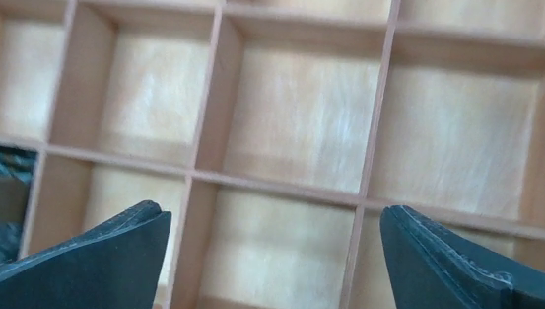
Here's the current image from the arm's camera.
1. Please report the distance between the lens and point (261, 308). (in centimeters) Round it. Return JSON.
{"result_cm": 25}
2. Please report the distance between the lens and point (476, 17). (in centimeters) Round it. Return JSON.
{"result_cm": 24}
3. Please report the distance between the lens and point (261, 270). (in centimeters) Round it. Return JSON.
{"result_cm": 25}
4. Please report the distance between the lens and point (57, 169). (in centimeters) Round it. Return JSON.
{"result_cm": 24}
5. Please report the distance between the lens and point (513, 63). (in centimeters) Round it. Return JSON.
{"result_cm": 22}
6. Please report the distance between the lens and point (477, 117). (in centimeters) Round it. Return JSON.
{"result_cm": 24}
